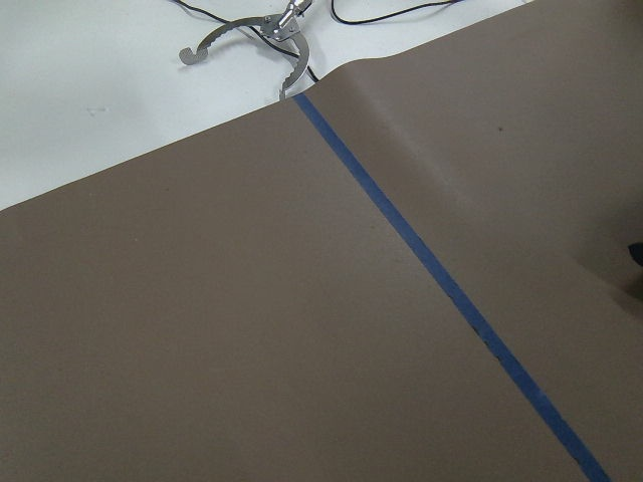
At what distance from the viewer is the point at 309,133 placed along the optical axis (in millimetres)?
372

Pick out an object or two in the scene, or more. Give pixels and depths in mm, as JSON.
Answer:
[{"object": "metal clamp", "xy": [282, 29], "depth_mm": 572}]

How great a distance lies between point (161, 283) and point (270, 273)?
7.2cm

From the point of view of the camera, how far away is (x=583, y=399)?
0.265 m

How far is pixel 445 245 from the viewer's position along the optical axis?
1.043ft

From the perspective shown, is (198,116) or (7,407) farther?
(198,116)

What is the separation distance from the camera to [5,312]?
299mm

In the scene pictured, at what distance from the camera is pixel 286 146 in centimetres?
36.6

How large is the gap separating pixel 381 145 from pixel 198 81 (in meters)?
0.299

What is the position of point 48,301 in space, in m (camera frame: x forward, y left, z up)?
(0.303, 0.177, -0.038)

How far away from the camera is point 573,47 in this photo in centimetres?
42.3

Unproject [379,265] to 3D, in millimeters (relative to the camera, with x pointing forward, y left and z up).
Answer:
(311, -38, -15)

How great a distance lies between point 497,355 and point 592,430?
61 millimetres

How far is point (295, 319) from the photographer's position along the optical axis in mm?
293

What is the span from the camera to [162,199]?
0.342 metres

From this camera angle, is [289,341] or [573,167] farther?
[573,167]

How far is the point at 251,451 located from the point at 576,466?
174mm

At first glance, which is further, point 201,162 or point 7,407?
point 201,162
